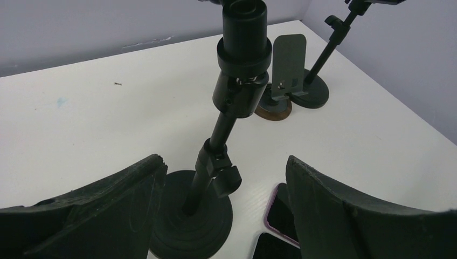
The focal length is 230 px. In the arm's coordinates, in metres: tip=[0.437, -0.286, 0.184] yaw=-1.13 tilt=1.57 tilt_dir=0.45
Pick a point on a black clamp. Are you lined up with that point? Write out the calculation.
Black clamp: at (213, 164)
Where the gripper would land if lowered vertically: (216, 177)
Gap right in the picture ~ -0.004 m
Gap up in the picture ~ 0.008 m
Picture right, in the arm's axes = (cos(yaw), sin(yaw)) = (cos(-1.13), sin(-1.13)) = (0.427, -0.904)
Picture up, in the arm's axes = (-sin(yaw), cos(yaw)) = (0.904, 0.427)
Move = gap right * picture right + gap up * picture up = -0.004 * (0.427, -0.904) + 0.008 * (0.904, 0.427) = (0.006, 0.007) m
New position = tip + move = (0.437, -0.286) + (0.006, 0.007) = (0.443, -0.279) m
Distance to move = sqrt(0.006**2 + 0.007**2) = 0.009 m
Lined up (within 0.02 m)? 0.009 < 0.02, so yes
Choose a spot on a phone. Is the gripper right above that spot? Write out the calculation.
Phone: at (273, 248)
Where the gripper would land if lowered vertically: (216, 177)
Gap right in the picture ~ 0.097 m
Gap up in the picture ~ -0.012 m
Picture right, in the arm's axes = (cos(yaw), sin(yaw)) = (cos(-1.13), sin(-1.13)) = (0.427, -0.904)
Picture up, in the arm's axes = (-sin(yaw), cos(yaw)) = (0.904, 0.427)
Move = gap right * picture right + gap up * picture up = 0.097 * (0.427, -0.904) + (-0.012) * (0.904, 0.427) = (0.031, -0.093) m
New position = tip + move = (0.437, -0.286) + (0.031, -0.093) = (0.468, -0.379) m
Distance to move = sqrt(0.031**2 + (-0.093)**2) = 0.098 m
Lined up (within 0.02 m)? 0.098 >= 0.02, so no
